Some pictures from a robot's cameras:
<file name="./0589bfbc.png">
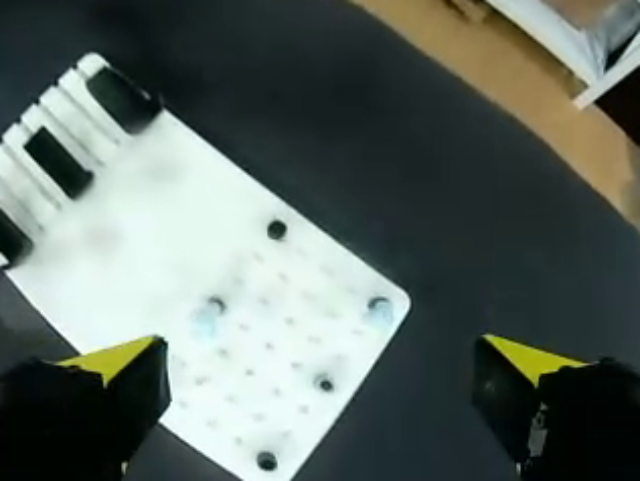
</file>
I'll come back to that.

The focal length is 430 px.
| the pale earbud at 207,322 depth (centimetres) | 24.8 |
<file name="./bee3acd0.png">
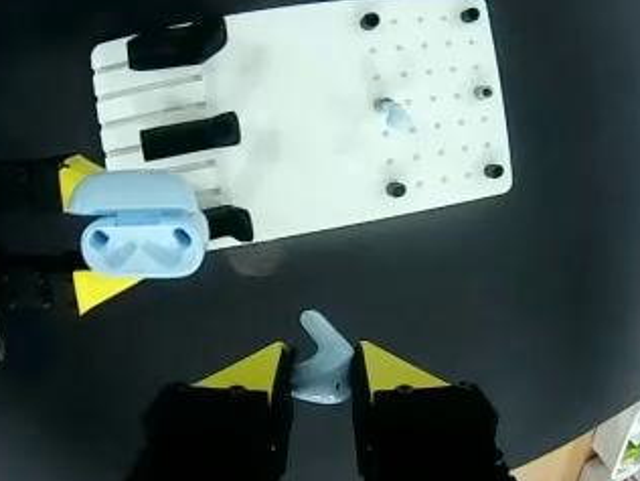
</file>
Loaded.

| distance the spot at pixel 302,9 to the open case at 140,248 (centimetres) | 20.3 |
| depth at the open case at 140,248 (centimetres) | 15.1 |
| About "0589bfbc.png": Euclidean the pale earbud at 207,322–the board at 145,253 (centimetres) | 5.7 |
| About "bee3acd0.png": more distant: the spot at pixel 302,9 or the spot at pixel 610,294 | spot at pixel 610,294 |
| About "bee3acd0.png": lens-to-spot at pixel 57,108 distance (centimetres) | 26.0 |
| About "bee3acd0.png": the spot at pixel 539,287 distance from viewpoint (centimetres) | 34.7 |
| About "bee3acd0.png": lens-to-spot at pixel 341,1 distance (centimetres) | 26.4 |
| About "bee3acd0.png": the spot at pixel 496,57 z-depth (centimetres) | 29.4 |
